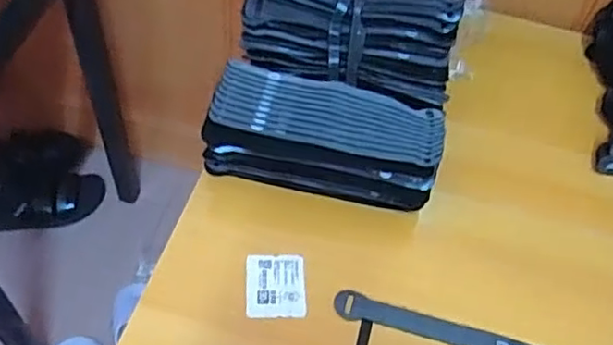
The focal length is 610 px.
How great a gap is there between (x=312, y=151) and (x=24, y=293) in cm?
74.1

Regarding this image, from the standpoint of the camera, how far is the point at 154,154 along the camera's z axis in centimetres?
118.7

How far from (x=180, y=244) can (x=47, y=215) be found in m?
0.670

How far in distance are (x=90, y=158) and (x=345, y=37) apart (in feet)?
2.487

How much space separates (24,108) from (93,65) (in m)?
0.328

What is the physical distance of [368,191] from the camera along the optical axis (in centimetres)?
56.1

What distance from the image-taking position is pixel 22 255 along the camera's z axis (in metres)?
1.066

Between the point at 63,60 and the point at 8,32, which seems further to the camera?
the point at 63,60

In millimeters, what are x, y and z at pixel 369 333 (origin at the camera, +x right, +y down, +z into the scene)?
(51, 131, 490)

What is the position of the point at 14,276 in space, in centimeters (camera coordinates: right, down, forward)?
(-50.8, 18.1, 104.9)

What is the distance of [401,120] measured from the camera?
0.550 m

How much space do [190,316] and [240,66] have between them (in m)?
0.232

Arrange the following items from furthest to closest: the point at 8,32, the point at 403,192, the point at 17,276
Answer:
the point at 17,276 > the point at 8,32 > the point at 403,192

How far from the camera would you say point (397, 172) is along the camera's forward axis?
53.4 cm

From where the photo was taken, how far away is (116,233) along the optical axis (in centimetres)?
115.8

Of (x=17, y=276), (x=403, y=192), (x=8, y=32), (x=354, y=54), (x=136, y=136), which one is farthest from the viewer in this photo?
(x=136, y=136)

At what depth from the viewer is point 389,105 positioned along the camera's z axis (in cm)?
56.1

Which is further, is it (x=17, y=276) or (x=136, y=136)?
(x=136, y=136)

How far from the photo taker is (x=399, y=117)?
553 mm

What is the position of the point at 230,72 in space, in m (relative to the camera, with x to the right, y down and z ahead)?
(-0.068, -0.088, 0.556)

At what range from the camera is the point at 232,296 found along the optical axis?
504mm

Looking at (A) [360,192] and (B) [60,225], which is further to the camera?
(B) [60,225]

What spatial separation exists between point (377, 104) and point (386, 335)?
0.676ft
